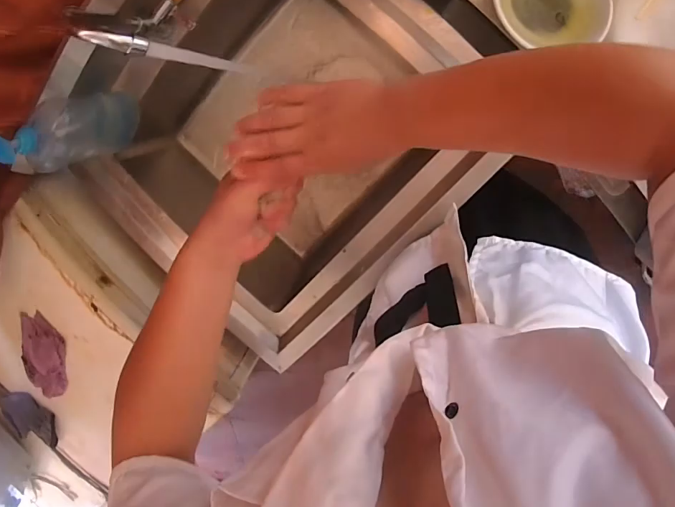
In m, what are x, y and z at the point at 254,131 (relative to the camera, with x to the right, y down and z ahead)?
(-0.079, -0.113, 0.398)

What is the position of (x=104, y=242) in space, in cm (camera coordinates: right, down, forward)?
(-42.4, -1.3, 72.0)

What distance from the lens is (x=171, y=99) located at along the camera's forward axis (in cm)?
84.6

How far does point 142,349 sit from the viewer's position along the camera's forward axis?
41.2cm

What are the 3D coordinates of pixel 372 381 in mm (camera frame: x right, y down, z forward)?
(23, 85, 283)

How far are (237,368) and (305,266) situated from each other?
0.270 metres

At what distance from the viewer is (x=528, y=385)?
225 millimetres

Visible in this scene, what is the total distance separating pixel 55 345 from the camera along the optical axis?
661mm

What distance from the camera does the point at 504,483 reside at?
175 millimetres

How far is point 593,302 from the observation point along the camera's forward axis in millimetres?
431

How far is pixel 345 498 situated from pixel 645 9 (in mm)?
643

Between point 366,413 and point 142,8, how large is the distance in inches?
24.61

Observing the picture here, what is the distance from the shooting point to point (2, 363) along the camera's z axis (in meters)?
0.751

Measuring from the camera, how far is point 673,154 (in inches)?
6.78

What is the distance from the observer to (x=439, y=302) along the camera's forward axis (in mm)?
448
